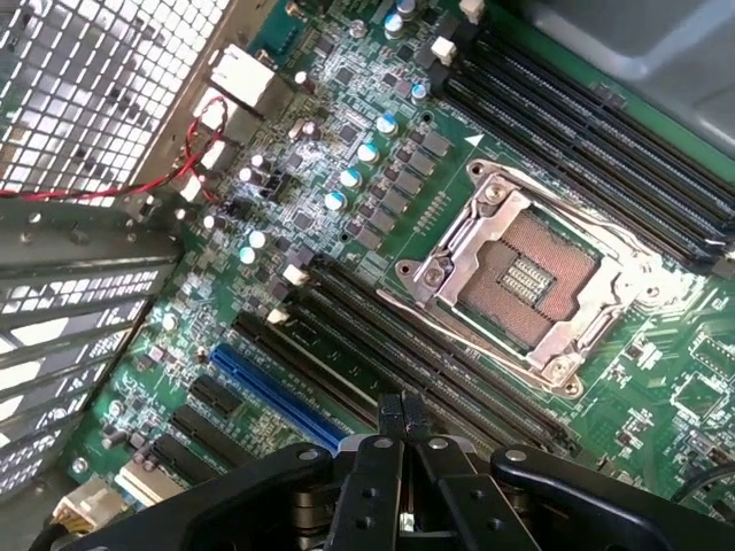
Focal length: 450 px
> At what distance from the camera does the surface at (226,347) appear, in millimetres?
226 millimetres.
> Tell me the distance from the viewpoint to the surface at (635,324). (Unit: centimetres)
19.9 centimetres.
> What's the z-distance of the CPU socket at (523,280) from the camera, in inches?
8.0 inches.
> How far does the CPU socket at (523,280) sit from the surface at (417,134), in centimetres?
8.2 centimetres.
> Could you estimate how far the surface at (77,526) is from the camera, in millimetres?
217 millimetres.
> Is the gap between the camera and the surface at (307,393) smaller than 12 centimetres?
No.
